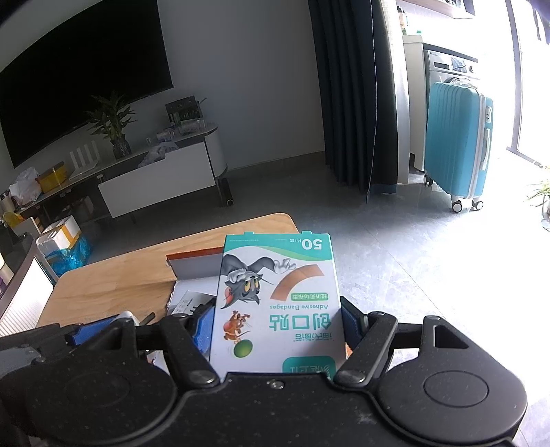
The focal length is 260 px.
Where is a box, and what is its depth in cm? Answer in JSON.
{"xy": [277, 317], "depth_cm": 11.7}
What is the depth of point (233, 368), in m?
0.101
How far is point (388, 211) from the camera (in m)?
1.133
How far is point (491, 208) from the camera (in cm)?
103.1
